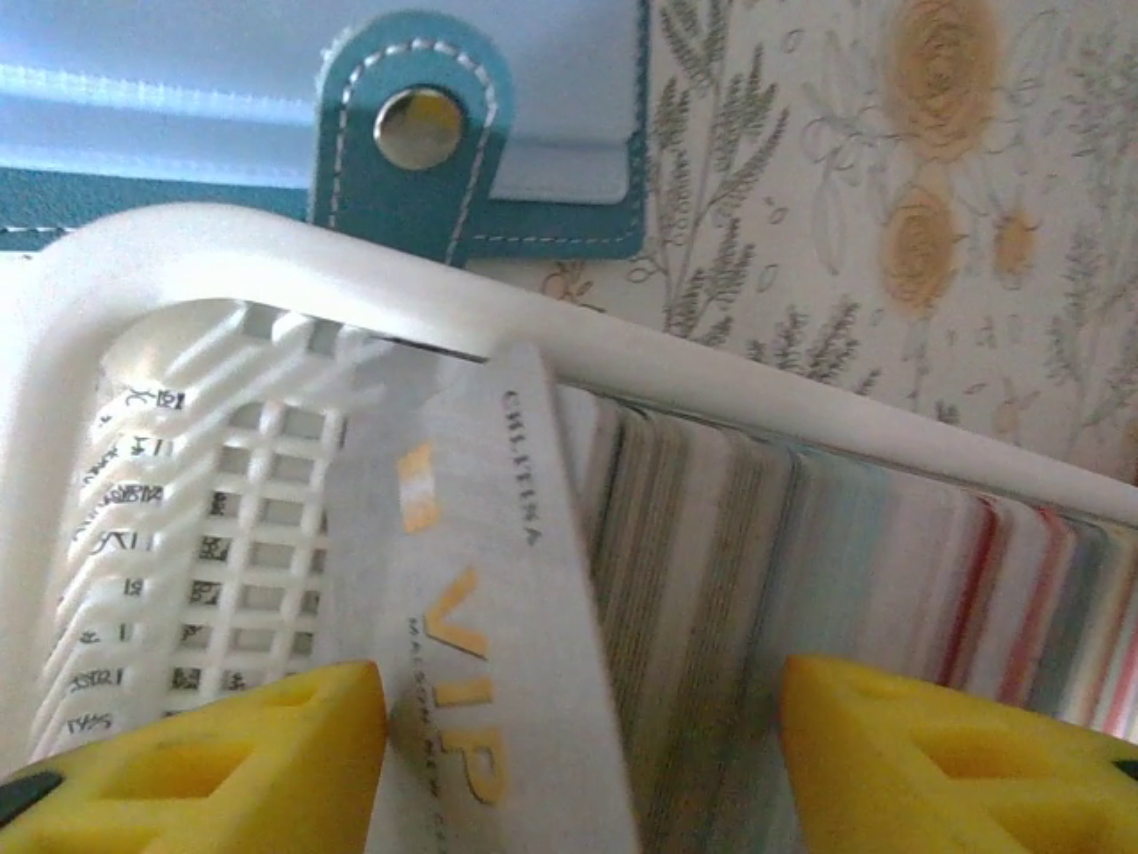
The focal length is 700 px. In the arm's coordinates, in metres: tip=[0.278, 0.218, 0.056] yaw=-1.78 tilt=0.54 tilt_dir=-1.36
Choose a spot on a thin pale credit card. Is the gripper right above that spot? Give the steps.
Thin pale credit card: at (507, 676)
Spot straight below the gripper: (582, 691)
Error right in the image ≈ -0.015 m
Error up in the image ≈ 0.013 m
Image right, in the arm's axes = (cos(yaw), sin(yaw)) = (cos(-1.78), sin(-1.78)) = (-0.208, -0.978)
Image up, in the arm's axes = (-sin(yaw), cos(yaw)) = (0.978, -0.208)
Move = error right * image right + error up * image up = -0.015 * (-0.208, -0.978) + 0.013 * (0.978, -0.208) = (0.016, 0.012) m
New position = tip + move = (0.278, 0.218) + (0.016, 0.012) = (0.294, 0.230) m
Distance to move = sqrt(0.016^2 + 0.012^2) = 0.02000 m
Lined up (within 0.02 m)? 0.02000 >= 0.02, so no
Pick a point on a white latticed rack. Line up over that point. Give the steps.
White latticed rack: at (747, 383)
Spot straight below the gripper: (582, 691)
Error right in the image ≈ 0.030 m
Error up in the image ≈ 0.038 m
Image right, in the arm's axes = (cos(yaw), sin(yaw)) = (cos(-1.78), sin(-1.78)) = (-0.208, -0.978)
Image up, in the arm's axes = (-sin(yaw), cos(yaw)) = (0.978, -0.208)
Move = error right * image right + error up * image up = 0.030 * (-0.208, -0.978) + 0.038 * (0.978, -0.208) = (0.031, -0.037) m
New position = tip + move = (0.278, 0.218) + (0.031, -0.037) = (0.309, 0.181) m
Distance to move = sqrt(0.031^2 + (-0.037)^2) = 0.048 m
Lined up to begin with (within 0.02 m)? 0.048 >= 0.02, so no
